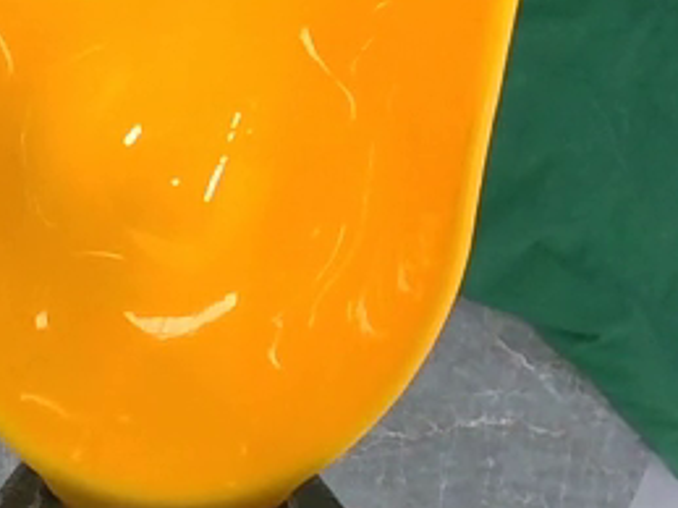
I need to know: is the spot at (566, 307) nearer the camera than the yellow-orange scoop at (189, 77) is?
Nope

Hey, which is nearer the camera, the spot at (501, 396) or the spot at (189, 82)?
spot at (189, 82)

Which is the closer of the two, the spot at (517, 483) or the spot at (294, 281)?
spot at (294, 281)

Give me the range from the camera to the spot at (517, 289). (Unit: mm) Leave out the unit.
398

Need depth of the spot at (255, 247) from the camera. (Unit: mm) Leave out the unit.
100

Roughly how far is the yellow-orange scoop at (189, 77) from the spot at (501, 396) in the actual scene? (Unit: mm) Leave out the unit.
343

